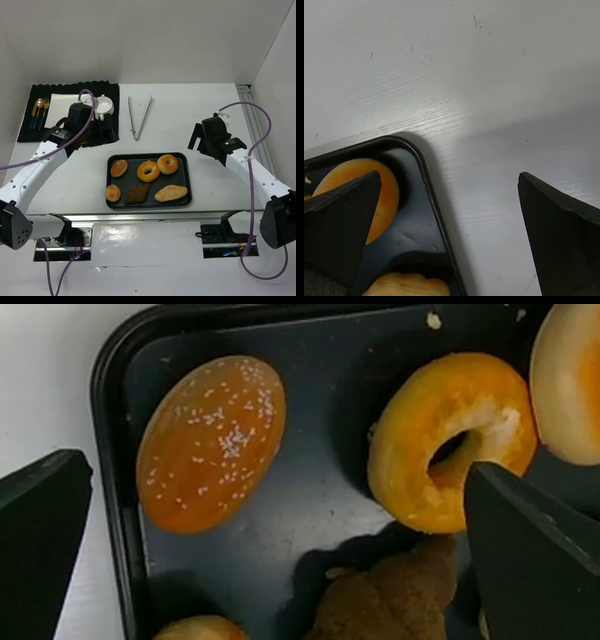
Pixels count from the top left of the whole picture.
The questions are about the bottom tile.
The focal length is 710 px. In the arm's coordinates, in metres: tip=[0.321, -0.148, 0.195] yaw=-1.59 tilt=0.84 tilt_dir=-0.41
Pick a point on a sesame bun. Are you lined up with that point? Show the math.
Sesame bun: pixel (211, 442)
Where the gripper would land if lowered vertically: (134, 383)
Offset right in the picture ≈ 0.023 m
Offset up in the picture ≈ -0.021 m
Picture right, in the arm's axes = (cos(yaw), sin(yaw)) = (cos(-1.59), sin(-1.59)) = (-0.019, -1.000)
Picture up, in the arm's axes = (-sin(yaw), cos(yaw)) = (1.000, -0.019)
Move = offset right × picture right + offset up × picture up = 0.023 × (-0.019, -1.000) + (-0.021) × (1.000, -0.019) = (-0.021, -0.023) m
New position = tip + move = (0.321, -0.148) + (-0.021, -0.023) = (0.300, -0.171) m
Length of the move = √((-0.021)² + (-0.023)²) = 0.031 m
Lined up (within 0.02 m)? 0.031 ≥ 0.02, so no
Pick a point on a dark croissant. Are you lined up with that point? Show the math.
Dark croissant: pixel (376, 635)
Where the gripper would land if lowered vertically: (134, 383)
Offset right in the picture ≈ 0.102 m
Offset up in the picture ≈ -0.119 m
Picture right, in the arm's axes = (cos(yaw), sin(yaw)) = (cos(-1.59), sin(-1.59)) = (-0.019, -1.000)
Picture up, in the arm's axes = (-sin(yaw), cos(yaw)) = (1.000, -0.019)
Move = offset right × picture right + offset up × picture up = 0.102 × (-0.019, -1.000) + (-0.119) × (1.000, -0.019) = (-0.121, -0.100) m
New position = tip + move = (0.321, -0.148) + (-0.121, -0.100) = (0.200, -0.248) m
Length of the move = √((-0.121)² + (-0.100)²) = 0.157 m
Lined up (within 0.02 m)? 0.157 ≥ 0.02, so no
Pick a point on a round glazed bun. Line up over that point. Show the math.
Round glazed bun: pixel (590, 374)
Where the gripper would land if lowered vertically: (134, 383)
Offset right in the picture ≈ 0.206 m
Offset up in the picture ≈ 0.002 m
Picture right, in the arm's axes = (cos(yaw), sin(yaw)) = (cos(-1.59), sin(-1.59)) = (-0.019, -1.000)
Picture up, in the arm's axes = (-sin(yaw), cos(yaw)) = (1.000, -0.019)
Move = offset right × picture right + offset up × picture up = 0.206 × (-0.019, -1.000) + 0.002 × (1.000, -0.019) = (-0.002, -0.206) m
New position = tip + move = (0.321, -0.148) + (-0.002, -0.206) = (0.319, -0.354) m
Length of the move = √((-0.002)² + (-0.206)²) = 0.206 m
Lined up already (within 0.02 m)? 0.206 ≥ 0.02, so no
